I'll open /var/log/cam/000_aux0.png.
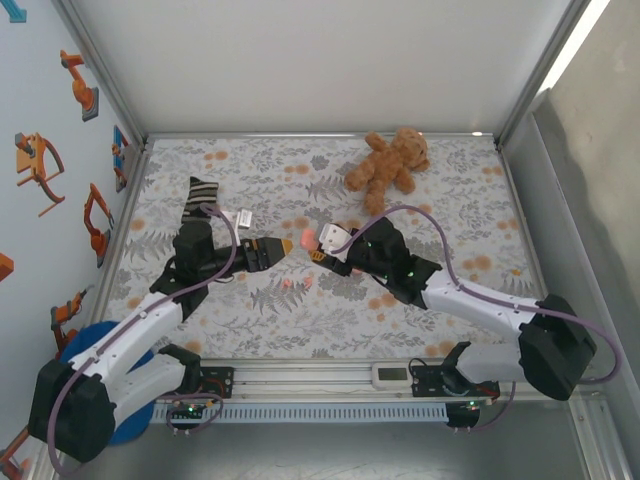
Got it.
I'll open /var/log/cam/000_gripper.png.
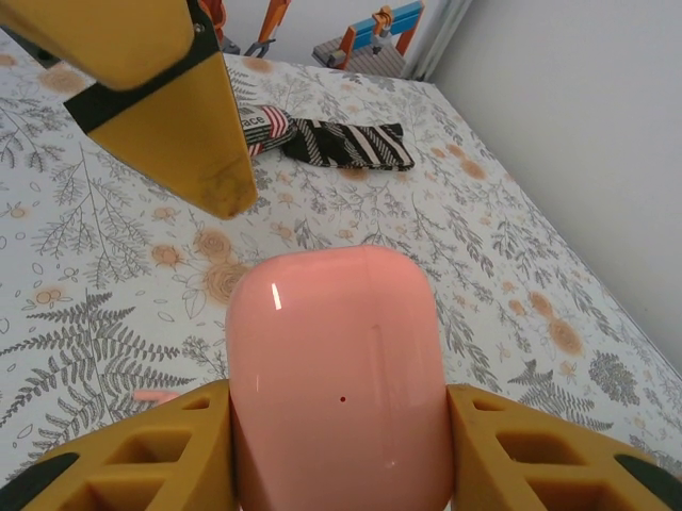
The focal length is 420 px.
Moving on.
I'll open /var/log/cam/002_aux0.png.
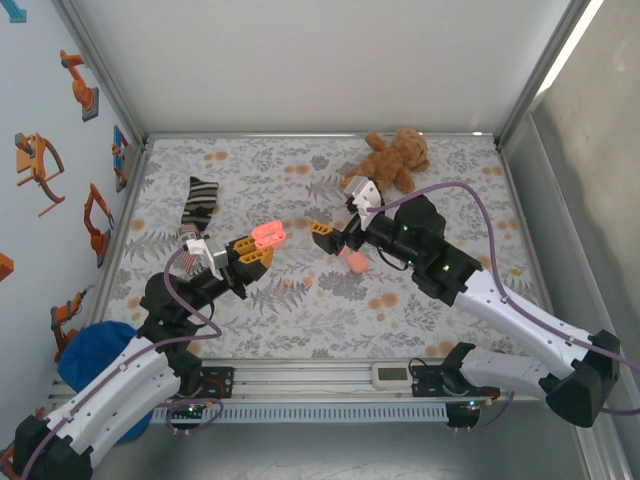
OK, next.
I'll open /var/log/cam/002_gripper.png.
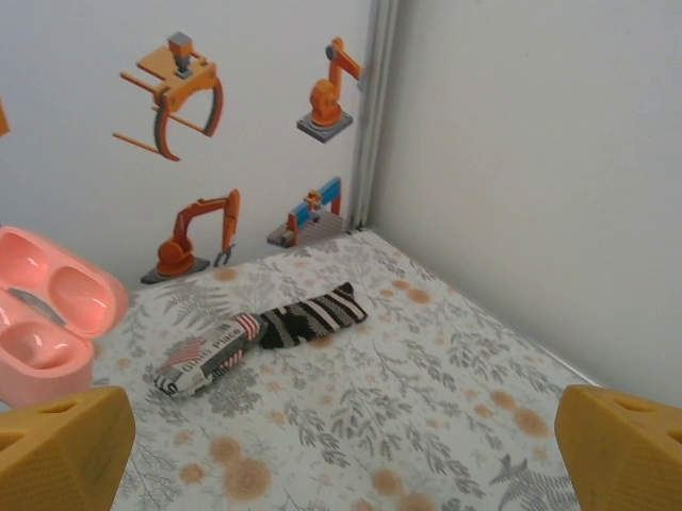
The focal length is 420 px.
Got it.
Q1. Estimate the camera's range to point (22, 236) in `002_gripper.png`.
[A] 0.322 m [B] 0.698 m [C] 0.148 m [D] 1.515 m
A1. C

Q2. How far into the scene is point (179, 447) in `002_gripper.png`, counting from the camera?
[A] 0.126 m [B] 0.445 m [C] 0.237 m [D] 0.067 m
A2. B

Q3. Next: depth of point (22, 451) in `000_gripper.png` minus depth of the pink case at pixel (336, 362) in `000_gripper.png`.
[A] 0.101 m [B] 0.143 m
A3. B

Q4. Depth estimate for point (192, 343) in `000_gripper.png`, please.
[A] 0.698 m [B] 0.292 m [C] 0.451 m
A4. B

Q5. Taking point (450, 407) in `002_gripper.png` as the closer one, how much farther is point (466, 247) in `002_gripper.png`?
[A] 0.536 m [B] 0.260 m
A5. B

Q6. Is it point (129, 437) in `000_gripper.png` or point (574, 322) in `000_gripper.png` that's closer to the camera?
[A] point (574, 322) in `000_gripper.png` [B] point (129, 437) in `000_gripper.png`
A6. B

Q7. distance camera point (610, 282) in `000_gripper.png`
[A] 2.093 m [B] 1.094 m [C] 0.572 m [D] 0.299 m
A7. C

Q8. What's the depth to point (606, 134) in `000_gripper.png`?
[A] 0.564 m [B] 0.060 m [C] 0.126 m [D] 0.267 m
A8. A

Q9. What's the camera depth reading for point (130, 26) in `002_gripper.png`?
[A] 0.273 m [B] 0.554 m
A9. B

